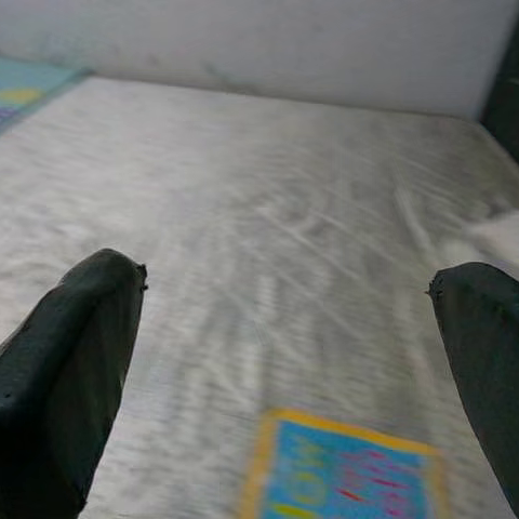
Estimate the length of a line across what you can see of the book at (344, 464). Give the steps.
True span: about 19.5 cm
Endpoints: (251, 464), (437, 464)
Span in pixels = 437 - 251 = 186 px
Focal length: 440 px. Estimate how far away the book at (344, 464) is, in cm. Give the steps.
Distance from the camera = focal length * true span / span in pixels = 440 * 19.5 / 186 = 46.1 cm
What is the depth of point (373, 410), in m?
0.50
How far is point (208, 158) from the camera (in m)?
0.97
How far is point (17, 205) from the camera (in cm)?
78.3
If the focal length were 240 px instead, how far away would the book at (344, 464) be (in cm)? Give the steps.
Distance from the camera = focal length * true span / span in pixels = 240 * 19.5 / 186 = 25.2 cm
